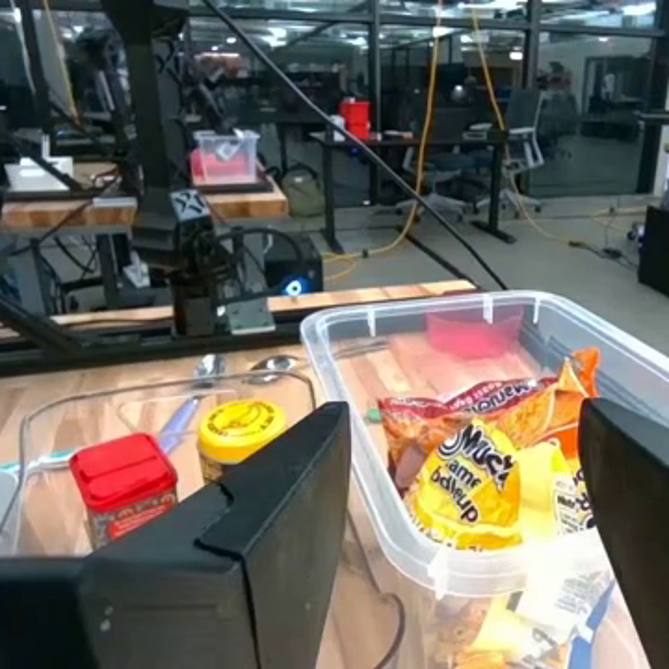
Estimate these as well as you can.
Move the end effector until it points at the red-lidded jar at (123, 478) — how far in each direction, sideways and vertical?
Answer: 0.177 meters to the left, then 0.139 meters down
in the cam frame, jaws up or down toward the snack bags at (478, 472)
Answer: Down
remaining end effector advance to the red-lidded jar at (123, 478)?
Answer: 0.192 meters
